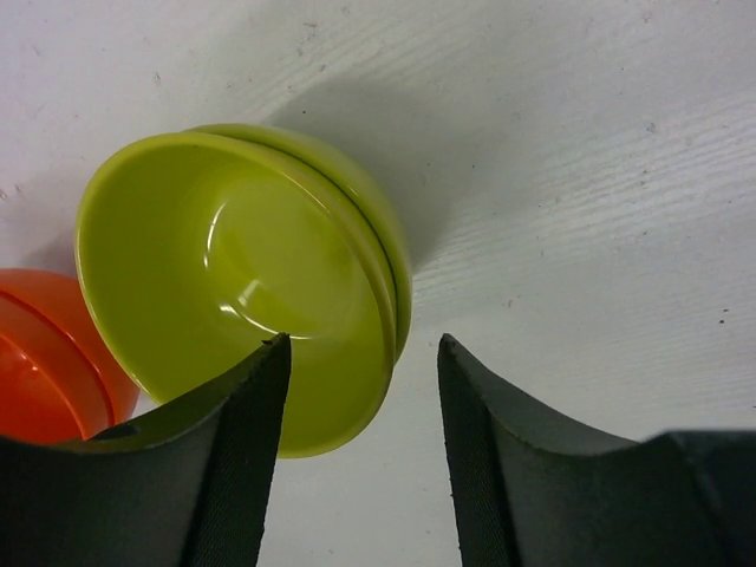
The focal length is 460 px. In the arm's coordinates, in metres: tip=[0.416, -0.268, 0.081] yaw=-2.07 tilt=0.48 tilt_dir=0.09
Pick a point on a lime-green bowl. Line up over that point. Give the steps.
Lime-green bowl: pixel (219, 245)
Going straight down, the gripper lands at: (383, 320)
Offset right in the image ≈ -0.072 m
Offset up in the image ≈ 0.020 m
Image right, in the arm's axes = (cos(yaw), sin(yaw)) = (cos(-2.07), sin(-2.07)) = (-0.479, -0.878)
Image up, in the arm's axes = (-sin(yaw), cos(yaw)) = (0.878, -0.479)
Move = offset right × image right + offset up × image up = -0.072 × (-0.479, -0.878) + 0.020 × (0.878, -0.479) = (0.052, 0.054) m
Goal = tip + move = (0.416, -0.268) + (0.052, 0.054) = (0.468, -0.214) m
Length of the move = √(0.052² + 0.054²) = 0.075 m
Lined up already (within 0.02 m)? 0.075 ≥ 0.02, so no
